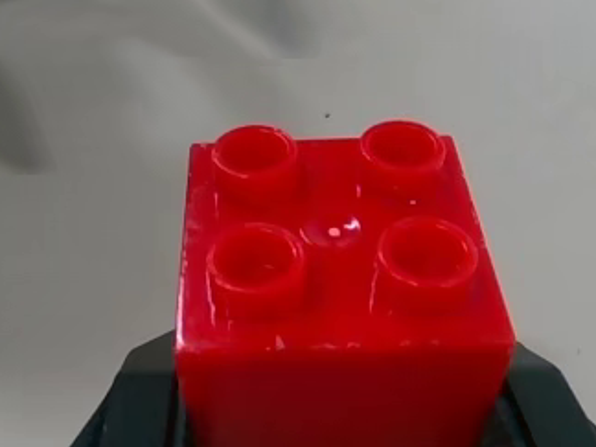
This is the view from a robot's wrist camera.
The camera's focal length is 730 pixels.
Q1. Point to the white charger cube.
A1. No white charger cube in this image.

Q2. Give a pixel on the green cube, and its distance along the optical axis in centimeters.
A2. No green cube in view.

